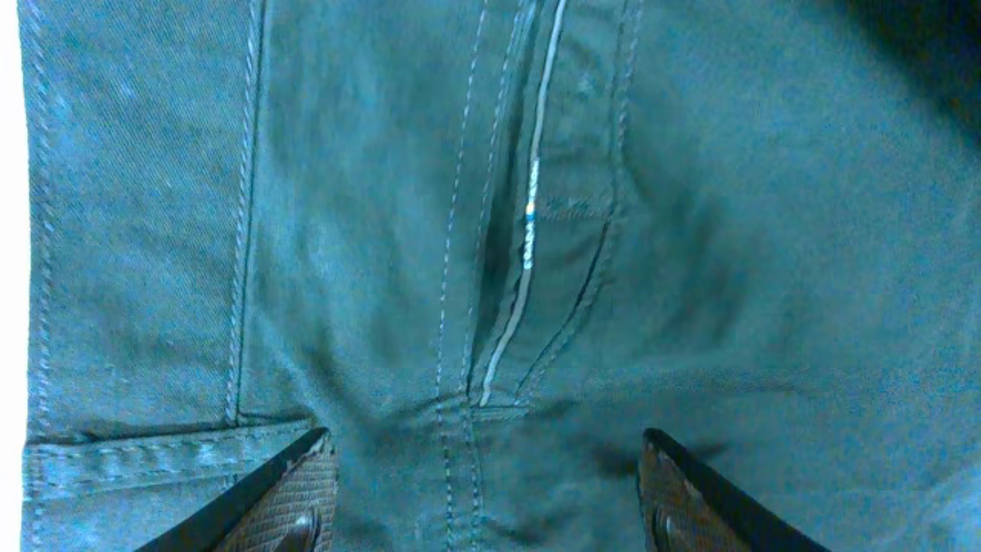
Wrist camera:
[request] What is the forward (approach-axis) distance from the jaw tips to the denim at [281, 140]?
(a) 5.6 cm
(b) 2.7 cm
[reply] (a)
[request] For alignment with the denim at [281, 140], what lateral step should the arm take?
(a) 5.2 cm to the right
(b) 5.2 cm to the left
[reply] (b)
